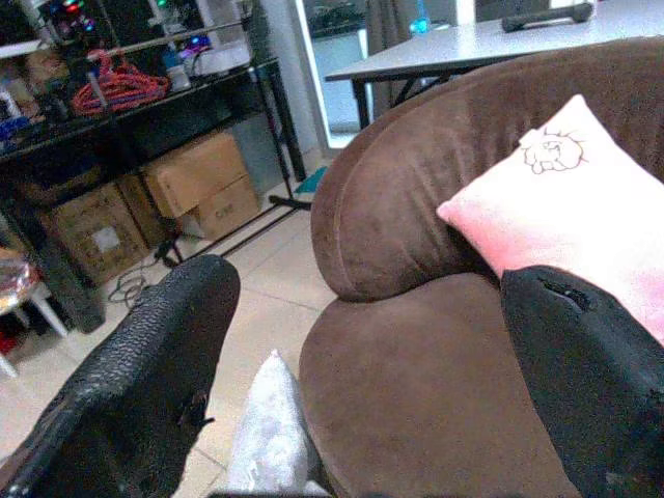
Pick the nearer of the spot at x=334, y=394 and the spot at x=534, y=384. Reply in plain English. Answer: Of the spot at x=334, y=394 and the spot at x=534, y=384, nearest the camera position is the spot at x=534, y=384.
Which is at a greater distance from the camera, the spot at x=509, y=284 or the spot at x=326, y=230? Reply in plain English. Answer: Checking the spot at x=509, y=284 against the spot at x=326, y=230, the farther from the camera turns out to be the spot at x=326, y=230.
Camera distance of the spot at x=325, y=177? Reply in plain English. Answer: Along the camera's viewing axis, the spot at x=325, y=177 is 0.797 m out.
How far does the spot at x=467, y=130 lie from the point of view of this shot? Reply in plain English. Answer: The z-distance from the camera to the spot at x=467, y=130 is 0.775 m.
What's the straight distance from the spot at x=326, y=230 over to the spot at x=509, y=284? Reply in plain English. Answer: The estimated distance from the spot at x=509, y=284 to the spot at x=326, y=230 is 0.675 m.
